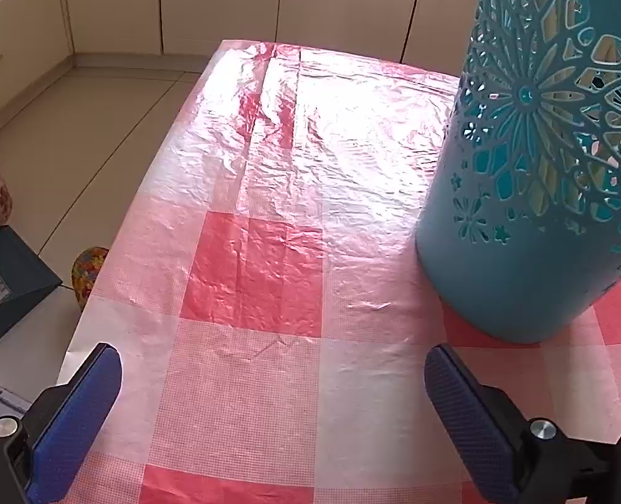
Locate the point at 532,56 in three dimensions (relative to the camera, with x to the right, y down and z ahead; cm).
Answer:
(6.4, -5.4, 8.5)

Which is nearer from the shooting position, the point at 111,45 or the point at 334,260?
the point at 334,260

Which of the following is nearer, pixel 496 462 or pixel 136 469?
pixel 496 462

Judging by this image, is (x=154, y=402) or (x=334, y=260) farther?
(x=334, y=260)

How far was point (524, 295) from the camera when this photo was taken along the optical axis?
0.13m

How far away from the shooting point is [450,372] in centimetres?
10.0

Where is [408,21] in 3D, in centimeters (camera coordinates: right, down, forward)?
(28.4, -62.6, 89.4)

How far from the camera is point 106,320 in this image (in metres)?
0.13

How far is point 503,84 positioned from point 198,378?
5.49 inches

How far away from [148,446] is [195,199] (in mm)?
112

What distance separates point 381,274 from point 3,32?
47.00 inches

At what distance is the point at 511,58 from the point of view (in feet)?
0.31

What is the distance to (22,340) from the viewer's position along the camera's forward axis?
19.92 inches

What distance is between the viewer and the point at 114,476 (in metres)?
0.09

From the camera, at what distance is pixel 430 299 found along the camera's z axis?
6.48 inches

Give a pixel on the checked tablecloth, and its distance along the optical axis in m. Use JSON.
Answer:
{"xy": [249, 272], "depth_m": 0.156}

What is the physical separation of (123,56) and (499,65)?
1.32m

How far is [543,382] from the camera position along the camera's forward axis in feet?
0.48
